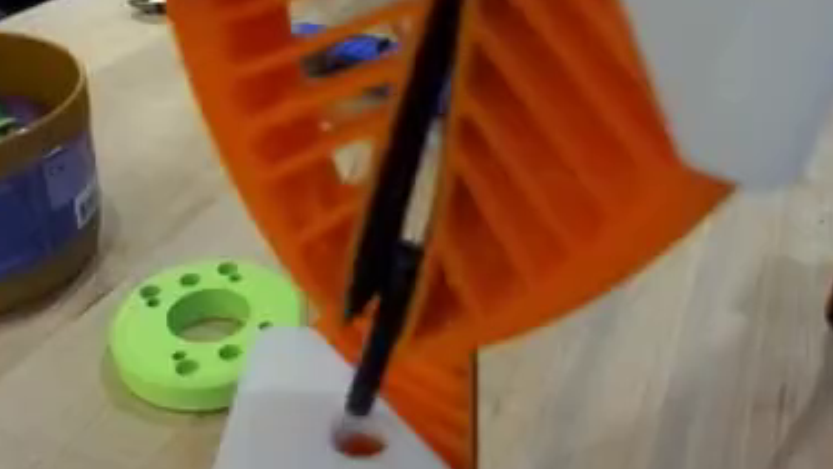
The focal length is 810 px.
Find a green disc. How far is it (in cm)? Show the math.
Location: (194, 316)
Edge pixels: (139, 395), (254, 265)
Size in pixels = √((254 − 139)² + (395 − 265)²) = 174 px
Real size ≈ 8.5 cm
Depth = focal length × real size / size in pixels = 810 × 8.5 / 174 = 39.6 cm
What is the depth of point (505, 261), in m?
0.133
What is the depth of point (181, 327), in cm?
39.3
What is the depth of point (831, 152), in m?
0.605
